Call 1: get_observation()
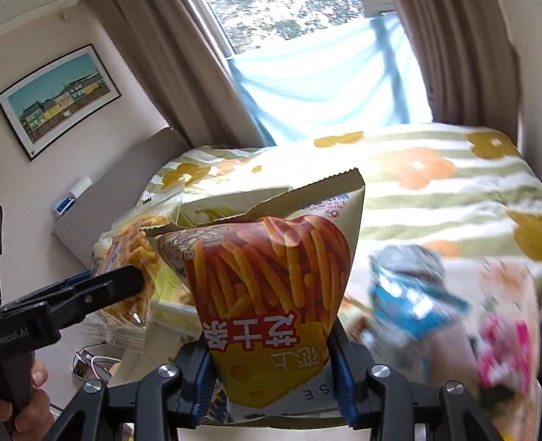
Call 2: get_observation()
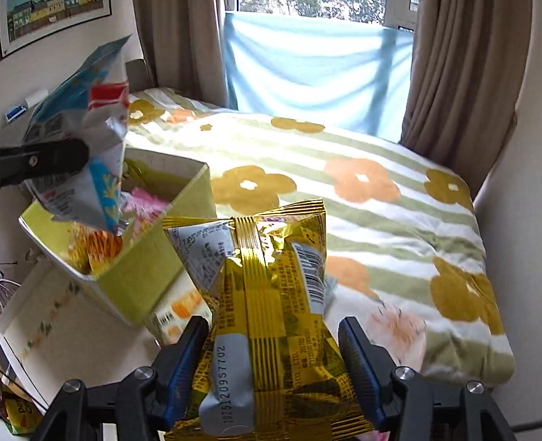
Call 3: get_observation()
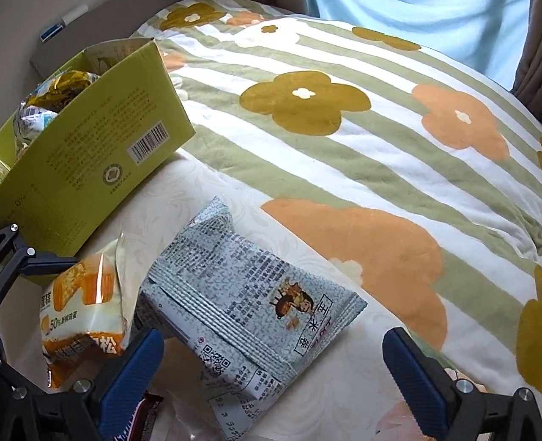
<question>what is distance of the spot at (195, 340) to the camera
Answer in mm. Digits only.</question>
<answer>97</answer>
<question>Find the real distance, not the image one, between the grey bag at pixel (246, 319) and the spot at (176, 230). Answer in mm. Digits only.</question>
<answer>128</answer>
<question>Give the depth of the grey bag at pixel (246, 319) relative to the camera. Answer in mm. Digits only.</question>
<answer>106</answer>
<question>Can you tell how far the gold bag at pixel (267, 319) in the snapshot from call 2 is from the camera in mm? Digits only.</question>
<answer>90</answer>
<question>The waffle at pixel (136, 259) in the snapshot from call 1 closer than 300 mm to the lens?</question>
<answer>Yes</answer>
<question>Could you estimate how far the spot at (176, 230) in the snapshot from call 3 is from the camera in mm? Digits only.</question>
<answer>208</answer>
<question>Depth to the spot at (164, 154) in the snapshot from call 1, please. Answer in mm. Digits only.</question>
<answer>1616</answer>
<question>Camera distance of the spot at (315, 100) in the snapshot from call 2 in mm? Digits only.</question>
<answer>1386</answer>
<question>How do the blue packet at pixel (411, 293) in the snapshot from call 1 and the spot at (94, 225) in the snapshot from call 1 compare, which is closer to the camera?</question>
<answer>blue packet at pixel (411, 293) in the snapshot from call 1</answer>
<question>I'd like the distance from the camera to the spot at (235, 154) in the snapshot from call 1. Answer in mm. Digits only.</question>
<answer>1549</answer>
